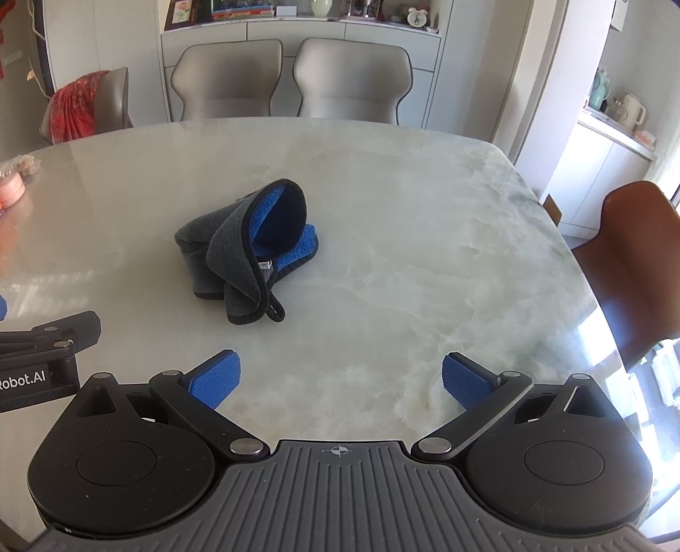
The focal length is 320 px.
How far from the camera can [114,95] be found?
2.503 feet

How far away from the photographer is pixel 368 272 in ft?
1.23

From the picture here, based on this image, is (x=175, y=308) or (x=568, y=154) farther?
(x=568, y=154)

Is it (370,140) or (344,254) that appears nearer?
(344,254)

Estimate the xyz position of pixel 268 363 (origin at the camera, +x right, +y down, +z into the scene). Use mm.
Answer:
(-68, 78, 292)

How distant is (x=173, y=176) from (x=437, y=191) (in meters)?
0.46

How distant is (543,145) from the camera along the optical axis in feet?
3.64

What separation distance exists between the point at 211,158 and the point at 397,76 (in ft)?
2.78

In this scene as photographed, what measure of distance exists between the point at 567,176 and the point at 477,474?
190.2 cm

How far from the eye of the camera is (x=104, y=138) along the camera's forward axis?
0.60m

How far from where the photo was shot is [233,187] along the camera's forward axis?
46.8 centimetres

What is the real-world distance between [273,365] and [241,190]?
0.973ft

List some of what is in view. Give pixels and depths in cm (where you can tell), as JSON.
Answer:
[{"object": "towel", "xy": [238, 259], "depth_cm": 27.0}, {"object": "brown chair", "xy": [638, 263]}]

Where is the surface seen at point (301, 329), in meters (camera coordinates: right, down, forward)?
(-0.039, 0.049, 0.319)

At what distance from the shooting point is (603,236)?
0.66 m

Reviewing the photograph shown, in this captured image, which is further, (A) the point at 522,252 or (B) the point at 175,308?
(A) the point at 522,252

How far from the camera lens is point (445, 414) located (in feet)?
0.89

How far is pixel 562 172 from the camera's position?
1341 millimetres
